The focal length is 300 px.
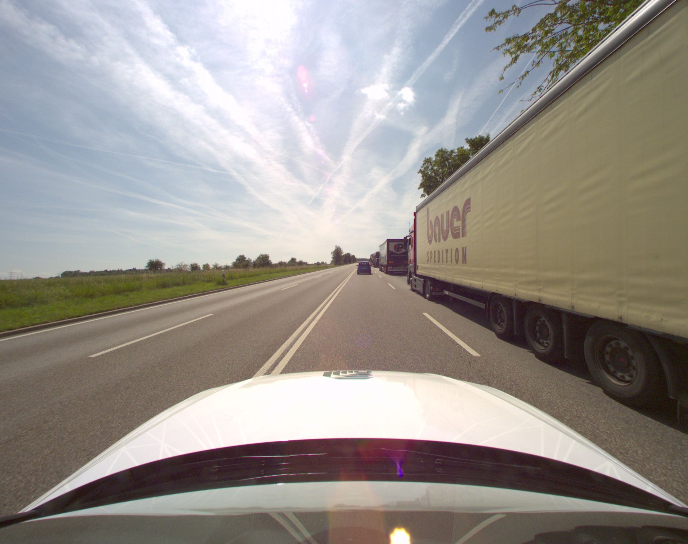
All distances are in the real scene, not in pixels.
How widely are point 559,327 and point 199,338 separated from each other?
6.41 metres

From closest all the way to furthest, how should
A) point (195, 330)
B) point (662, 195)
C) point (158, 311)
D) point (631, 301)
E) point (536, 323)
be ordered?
point (662, 195)
point (631, 301)
point (536, 323)
point (195, 330)
point (158, 311)

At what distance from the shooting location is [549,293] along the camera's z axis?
4241mm

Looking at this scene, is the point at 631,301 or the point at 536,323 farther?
the point at 536,323

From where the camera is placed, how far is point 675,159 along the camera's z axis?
251cm

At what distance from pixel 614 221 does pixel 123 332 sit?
9.06 meters

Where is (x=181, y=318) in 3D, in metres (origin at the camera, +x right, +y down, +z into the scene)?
(-4.60, 1.29, 8.49)

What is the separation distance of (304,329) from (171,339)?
107 inches

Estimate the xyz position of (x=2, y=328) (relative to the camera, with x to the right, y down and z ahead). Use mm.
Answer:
(-7714, 1260, 6774)

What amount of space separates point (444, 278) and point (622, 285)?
242 inches

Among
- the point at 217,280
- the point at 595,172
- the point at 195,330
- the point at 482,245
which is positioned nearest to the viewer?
the point at 595,172

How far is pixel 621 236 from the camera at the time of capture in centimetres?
307

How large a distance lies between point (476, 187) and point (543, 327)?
3.51 meters

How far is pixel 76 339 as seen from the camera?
253 inches

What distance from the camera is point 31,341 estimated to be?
20.7 ft

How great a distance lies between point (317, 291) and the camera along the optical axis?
1592 centimetres

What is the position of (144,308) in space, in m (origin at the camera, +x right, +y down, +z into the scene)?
(-7.06, 1.26, 10.58)

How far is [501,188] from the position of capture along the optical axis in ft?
18.1

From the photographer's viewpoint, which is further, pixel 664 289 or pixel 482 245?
pixel 482 245

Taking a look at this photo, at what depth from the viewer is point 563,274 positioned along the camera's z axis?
3.96 meters

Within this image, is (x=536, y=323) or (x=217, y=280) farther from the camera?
(x=217, y=280)

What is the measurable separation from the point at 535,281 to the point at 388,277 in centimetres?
2473

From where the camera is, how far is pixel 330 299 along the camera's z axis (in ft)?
40.1
